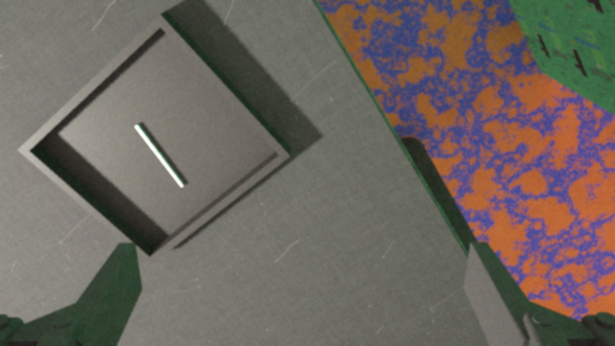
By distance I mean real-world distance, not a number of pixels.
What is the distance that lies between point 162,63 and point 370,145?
183 mm

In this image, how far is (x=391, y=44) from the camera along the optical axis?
48.94 inches

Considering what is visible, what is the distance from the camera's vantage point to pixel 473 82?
4.205ft

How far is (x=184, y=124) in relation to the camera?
1.444 feet

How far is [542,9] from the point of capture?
1024 mm

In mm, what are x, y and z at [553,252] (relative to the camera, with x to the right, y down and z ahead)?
(691, 222, 1485)

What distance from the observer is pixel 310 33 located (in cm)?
41.3

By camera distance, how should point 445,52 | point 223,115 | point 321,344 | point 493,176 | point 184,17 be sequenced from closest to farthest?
point 184,17 < point 223,115 < point 321,344 < point 445,52 < point 493,176

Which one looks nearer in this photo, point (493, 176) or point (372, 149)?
point (372, 149)

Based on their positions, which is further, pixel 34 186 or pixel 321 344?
pixel 321 344

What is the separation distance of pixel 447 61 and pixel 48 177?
1011 mm

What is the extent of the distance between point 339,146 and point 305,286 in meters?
0.15

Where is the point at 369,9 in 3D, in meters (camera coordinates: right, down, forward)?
(0.142, -0.374, 1.209)

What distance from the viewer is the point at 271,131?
0.43m

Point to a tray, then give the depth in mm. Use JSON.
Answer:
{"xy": [178, 126], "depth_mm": 441}

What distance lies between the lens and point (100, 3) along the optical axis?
0.40 metres

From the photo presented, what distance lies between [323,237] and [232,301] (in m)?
0.11

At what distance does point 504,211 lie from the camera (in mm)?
1430
